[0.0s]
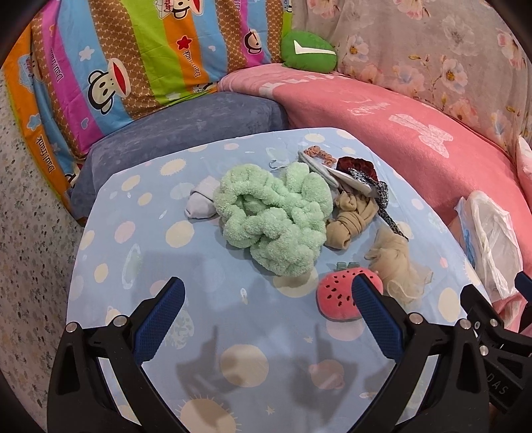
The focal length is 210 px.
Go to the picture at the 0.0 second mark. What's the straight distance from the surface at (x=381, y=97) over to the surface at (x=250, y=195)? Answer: 81 centimetres.
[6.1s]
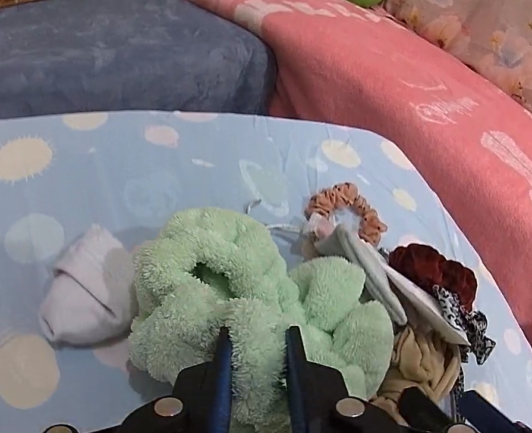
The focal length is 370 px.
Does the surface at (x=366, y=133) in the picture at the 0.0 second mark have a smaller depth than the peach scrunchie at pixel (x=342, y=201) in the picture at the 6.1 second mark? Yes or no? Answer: No.
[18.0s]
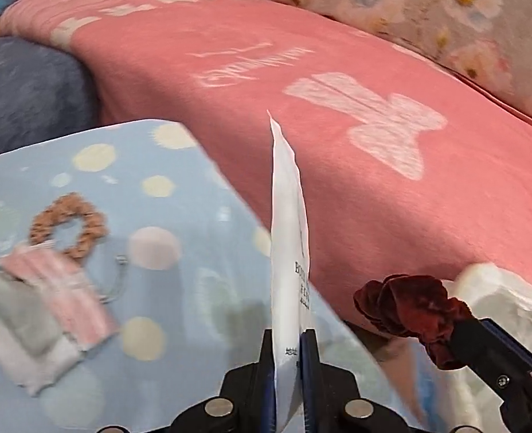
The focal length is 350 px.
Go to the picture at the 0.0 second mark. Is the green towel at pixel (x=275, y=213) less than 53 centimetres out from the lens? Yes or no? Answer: Yes.
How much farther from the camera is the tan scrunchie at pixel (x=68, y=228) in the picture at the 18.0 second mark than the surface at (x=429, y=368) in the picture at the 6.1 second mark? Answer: 8 centimetres.
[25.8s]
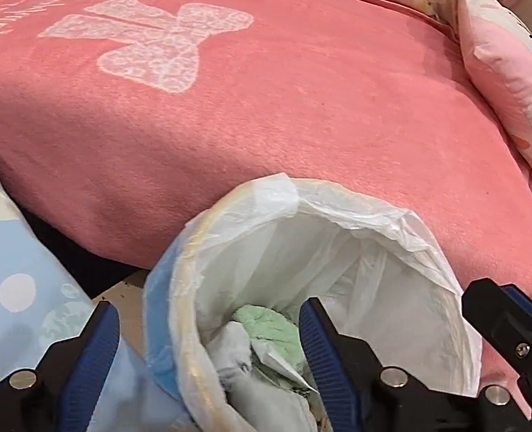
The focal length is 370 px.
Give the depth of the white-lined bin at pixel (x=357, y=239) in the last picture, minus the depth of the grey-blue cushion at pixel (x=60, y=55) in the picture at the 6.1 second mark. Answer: -9 centimetres.
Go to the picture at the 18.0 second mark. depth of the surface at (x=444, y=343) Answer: 14 centimetres.
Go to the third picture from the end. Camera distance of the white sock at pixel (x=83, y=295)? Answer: 18 centimetres.
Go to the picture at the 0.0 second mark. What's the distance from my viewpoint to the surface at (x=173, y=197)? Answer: 34 centimetres.
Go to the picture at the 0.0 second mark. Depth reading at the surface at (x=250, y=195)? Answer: 25 centimetres.
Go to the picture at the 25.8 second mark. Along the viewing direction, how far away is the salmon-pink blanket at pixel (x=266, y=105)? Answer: 37 centimetres.
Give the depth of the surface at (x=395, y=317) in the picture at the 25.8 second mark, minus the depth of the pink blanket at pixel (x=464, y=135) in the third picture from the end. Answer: -14 centimetres.
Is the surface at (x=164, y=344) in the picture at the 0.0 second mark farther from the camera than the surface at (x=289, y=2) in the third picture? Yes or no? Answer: No.
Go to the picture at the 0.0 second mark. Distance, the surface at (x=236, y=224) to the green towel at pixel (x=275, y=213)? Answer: 5 centimetres.
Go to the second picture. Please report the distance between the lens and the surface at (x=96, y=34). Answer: 52 centimetres.
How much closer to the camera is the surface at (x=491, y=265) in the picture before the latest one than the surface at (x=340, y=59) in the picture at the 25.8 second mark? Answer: 17 centimetres.
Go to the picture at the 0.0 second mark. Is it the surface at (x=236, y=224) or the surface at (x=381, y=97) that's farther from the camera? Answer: The surface at (x=381, y=97).
